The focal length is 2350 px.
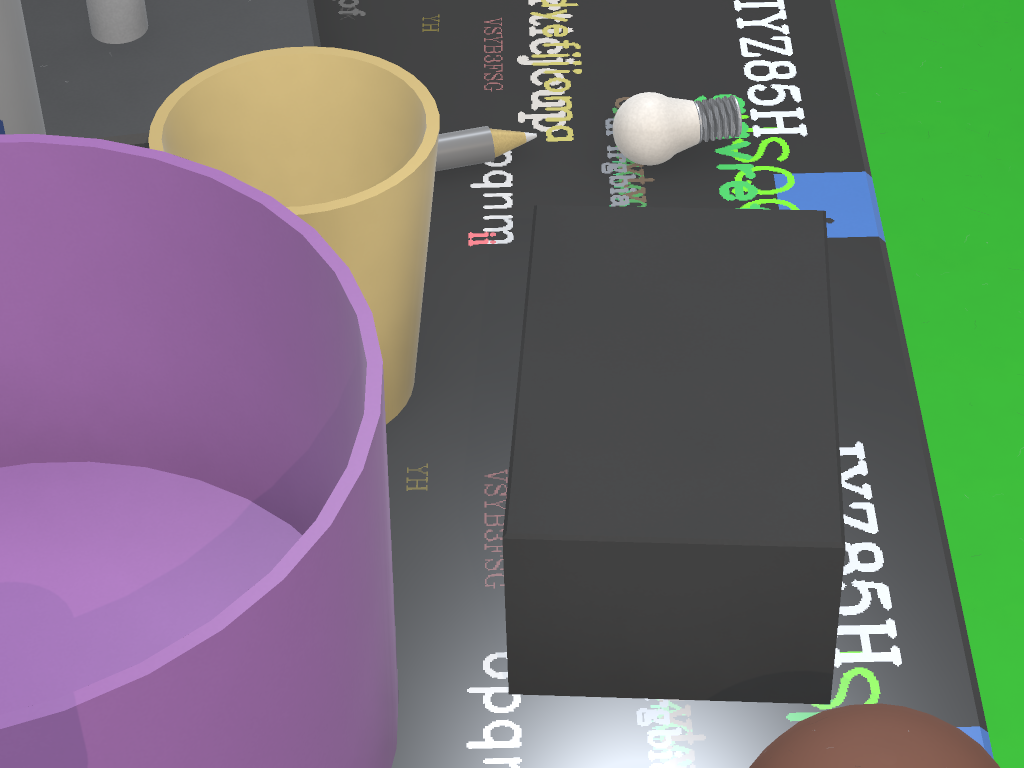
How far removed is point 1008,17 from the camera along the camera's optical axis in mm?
2375

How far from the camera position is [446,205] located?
0.636 meters

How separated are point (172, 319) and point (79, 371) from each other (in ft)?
0.105

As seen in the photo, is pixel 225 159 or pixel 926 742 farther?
pixel 225 159

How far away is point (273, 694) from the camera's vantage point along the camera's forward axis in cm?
41.4

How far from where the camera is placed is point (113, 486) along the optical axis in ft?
1.806

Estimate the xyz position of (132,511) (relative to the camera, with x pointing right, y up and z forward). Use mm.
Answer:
(-88, -30, 544)

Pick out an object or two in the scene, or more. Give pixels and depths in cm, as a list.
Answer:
- bulb (671, 125): 63.4 cm

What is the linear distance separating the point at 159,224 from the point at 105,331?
0.037 metres

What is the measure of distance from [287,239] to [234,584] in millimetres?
90

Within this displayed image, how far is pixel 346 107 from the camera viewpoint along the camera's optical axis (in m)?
0.560

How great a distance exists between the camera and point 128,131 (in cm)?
64.0

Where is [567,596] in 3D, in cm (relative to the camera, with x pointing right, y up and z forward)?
(1.1, -4.4, 48.2)

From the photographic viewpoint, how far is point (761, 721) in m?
0.497

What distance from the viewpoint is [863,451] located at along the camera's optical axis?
559 millimetres

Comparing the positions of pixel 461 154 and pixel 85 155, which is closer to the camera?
pixel 85 155

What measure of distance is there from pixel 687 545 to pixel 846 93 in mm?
239

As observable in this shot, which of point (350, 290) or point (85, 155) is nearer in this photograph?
point (350, 290)
